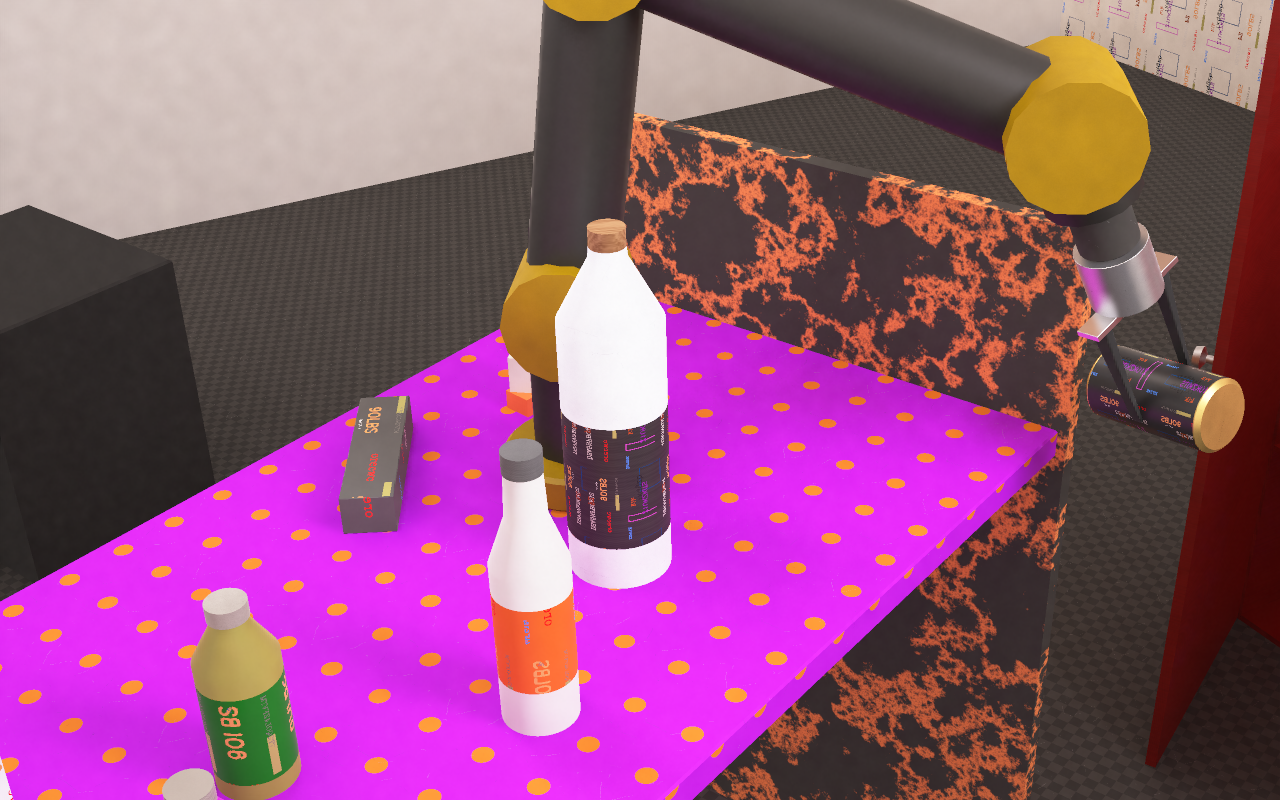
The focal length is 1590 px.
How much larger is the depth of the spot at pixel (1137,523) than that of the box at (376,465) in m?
1.18 metres.
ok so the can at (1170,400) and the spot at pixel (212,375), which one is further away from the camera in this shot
The spot at pixel (212,375).
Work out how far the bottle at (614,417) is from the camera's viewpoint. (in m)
1.25 metres.
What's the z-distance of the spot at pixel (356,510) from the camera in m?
1.41 metres.
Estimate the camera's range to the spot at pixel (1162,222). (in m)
3.68 metres.
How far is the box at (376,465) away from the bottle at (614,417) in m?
0.30 metres.
